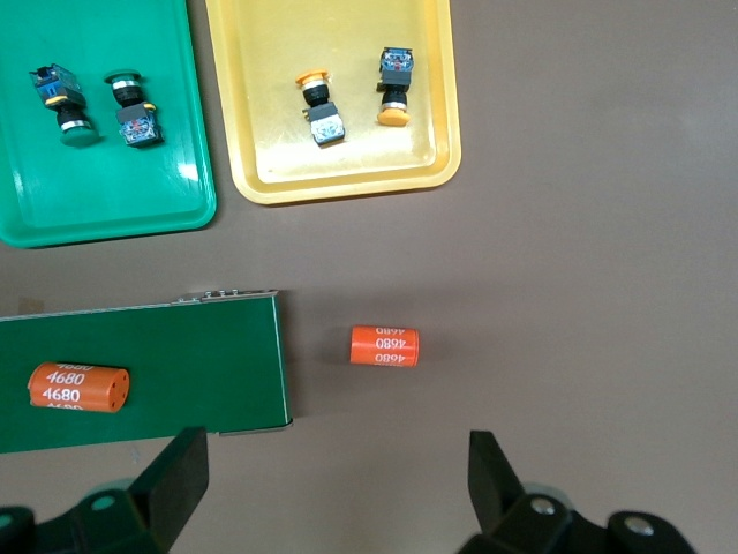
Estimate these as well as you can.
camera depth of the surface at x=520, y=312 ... 57.5 cm.
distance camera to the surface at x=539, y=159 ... 55.0 cm.
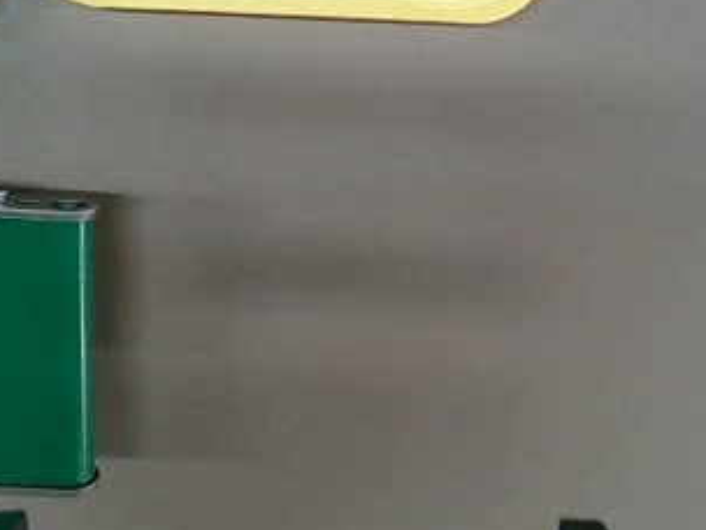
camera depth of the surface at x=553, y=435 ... 56.5 cm.
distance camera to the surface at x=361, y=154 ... 50.3 cm.
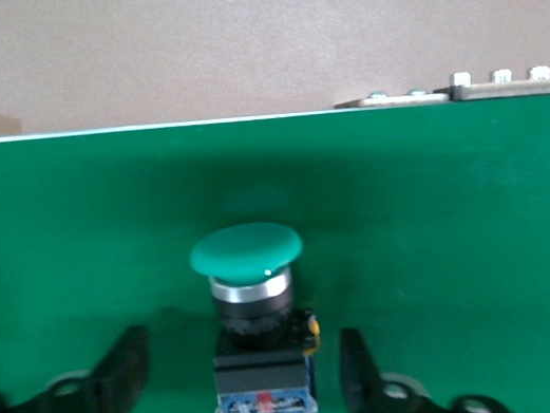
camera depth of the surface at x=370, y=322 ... 16.5 cm.
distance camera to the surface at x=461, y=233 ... 15.5 cm.
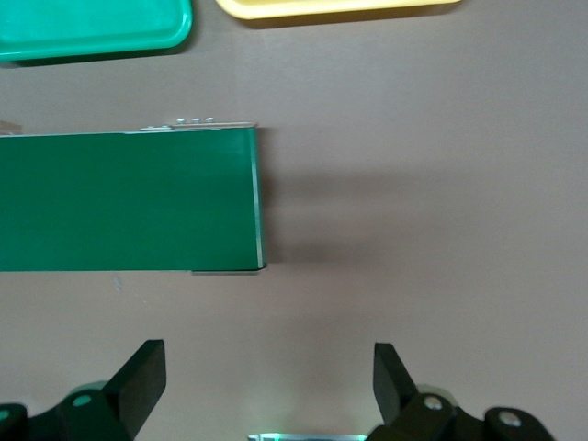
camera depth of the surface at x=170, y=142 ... 34.6 cm.
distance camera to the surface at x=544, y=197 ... 41.0 cm.
